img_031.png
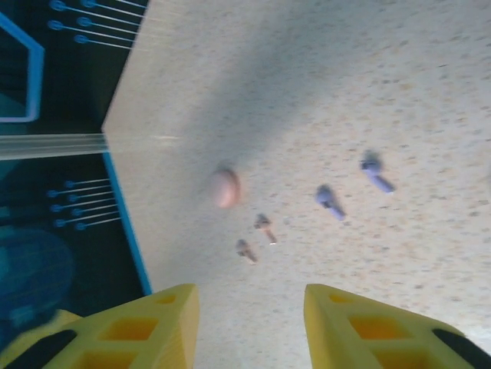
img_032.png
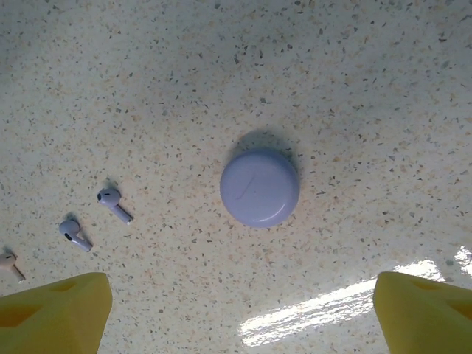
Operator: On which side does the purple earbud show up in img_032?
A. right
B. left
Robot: B. left
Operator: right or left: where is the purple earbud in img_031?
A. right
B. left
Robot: A. right
